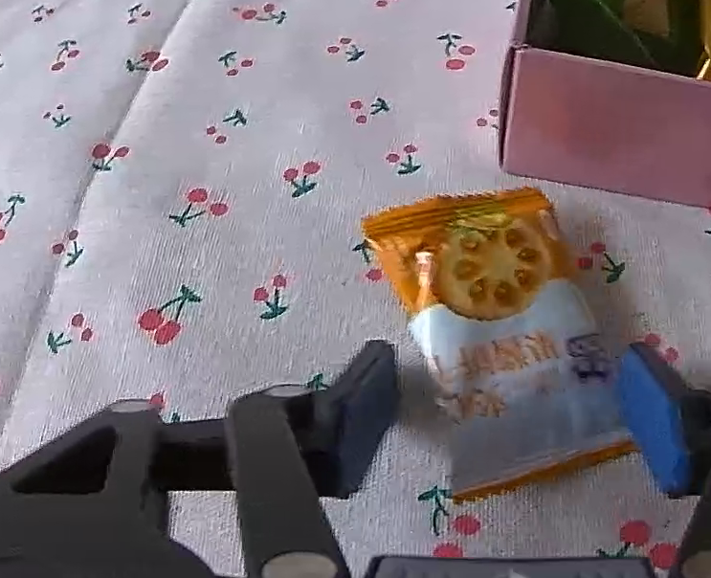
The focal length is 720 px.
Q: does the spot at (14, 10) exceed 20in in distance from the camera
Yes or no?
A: no
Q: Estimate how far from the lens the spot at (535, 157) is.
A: 7.3in
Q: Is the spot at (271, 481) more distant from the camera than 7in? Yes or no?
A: no
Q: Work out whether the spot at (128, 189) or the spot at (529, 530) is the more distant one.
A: the spot at (128, 189)
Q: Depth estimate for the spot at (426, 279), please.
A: 6.3in
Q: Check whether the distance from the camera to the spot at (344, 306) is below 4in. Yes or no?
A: no
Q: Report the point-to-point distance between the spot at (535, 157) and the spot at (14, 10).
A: 9.4in
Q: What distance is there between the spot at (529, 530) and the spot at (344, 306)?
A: 2.8in
